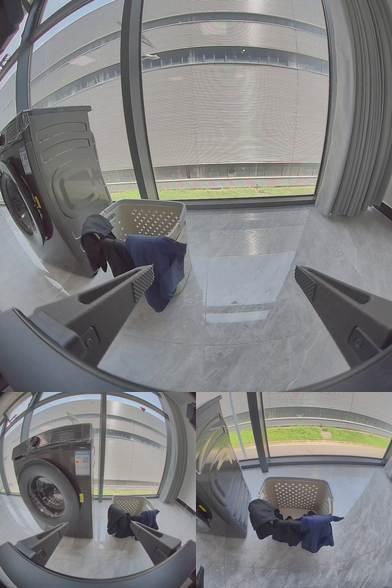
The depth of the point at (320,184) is 1076mm.
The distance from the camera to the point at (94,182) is 791mm.
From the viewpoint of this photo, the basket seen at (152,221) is 758mm away.
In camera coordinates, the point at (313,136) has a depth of 946mm.
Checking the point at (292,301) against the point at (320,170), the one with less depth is the point at (292,301).
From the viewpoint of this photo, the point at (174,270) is 485mm away.
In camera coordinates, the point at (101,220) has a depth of 598mm.
